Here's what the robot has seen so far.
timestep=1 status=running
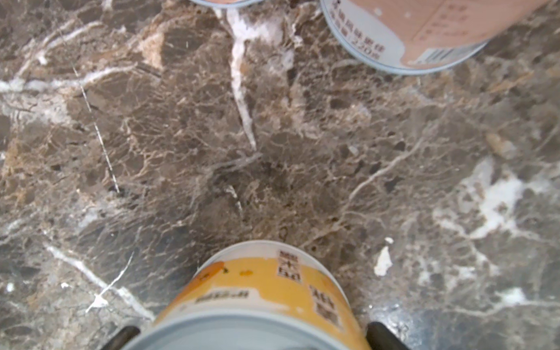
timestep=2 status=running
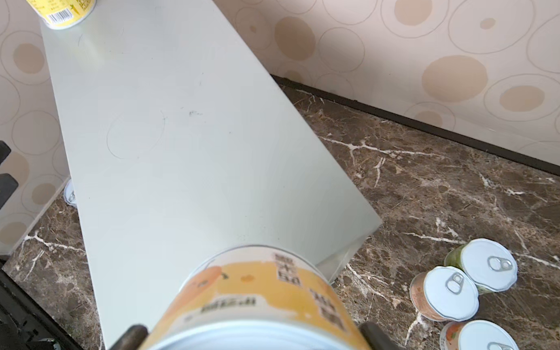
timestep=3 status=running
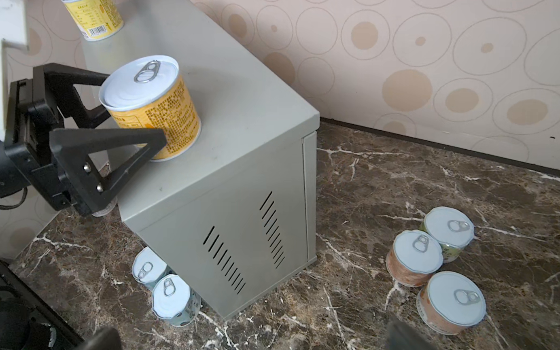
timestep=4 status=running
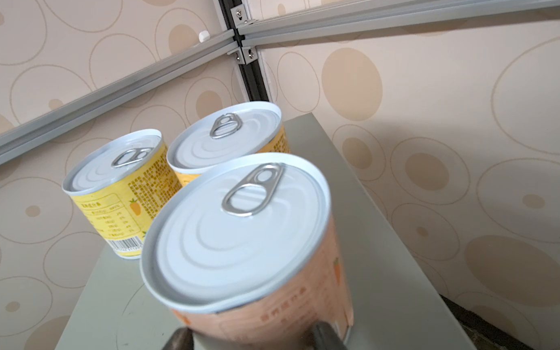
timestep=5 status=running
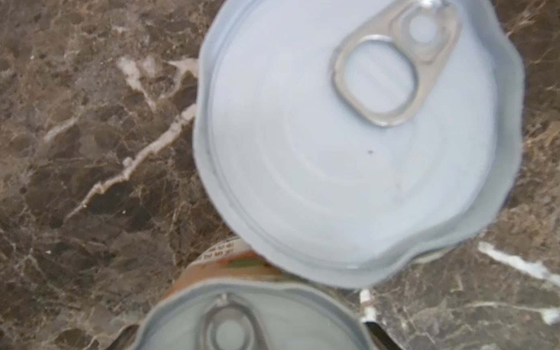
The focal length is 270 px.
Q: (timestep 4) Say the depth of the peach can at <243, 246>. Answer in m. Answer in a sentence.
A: It's roughly 0.092 m from the lens.
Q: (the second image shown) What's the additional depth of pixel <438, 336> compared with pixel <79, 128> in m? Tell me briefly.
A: About 0.208 m further away.
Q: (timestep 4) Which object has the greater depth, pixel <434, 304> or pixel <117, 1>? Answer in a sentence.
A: I think pixel <117, 1>.
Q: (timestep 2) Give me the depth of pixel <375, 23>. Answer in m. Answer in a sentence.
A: I'd say 0.545 m.
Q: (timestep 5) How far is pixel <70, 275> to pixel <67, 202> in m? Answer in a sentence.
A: That's roughly 0.031 m.
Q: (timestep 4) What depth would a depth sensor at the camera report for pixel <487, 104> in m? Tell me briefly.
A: Around 0.309 m.
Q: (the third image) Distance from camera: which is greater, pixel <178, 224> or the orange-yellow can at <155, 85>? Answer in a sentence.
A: It would be pixel <178, 224>.
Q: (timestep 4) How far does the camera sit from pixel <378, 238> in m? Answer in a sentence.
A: I'd say 0.154 m.
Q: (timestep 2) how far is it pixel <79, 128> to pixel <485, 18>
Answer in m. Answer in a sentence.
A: They're about 0.585 m apart.
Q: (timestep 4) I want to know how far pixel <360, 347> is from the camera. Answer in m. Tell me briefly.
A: Roughly 0.114 m.
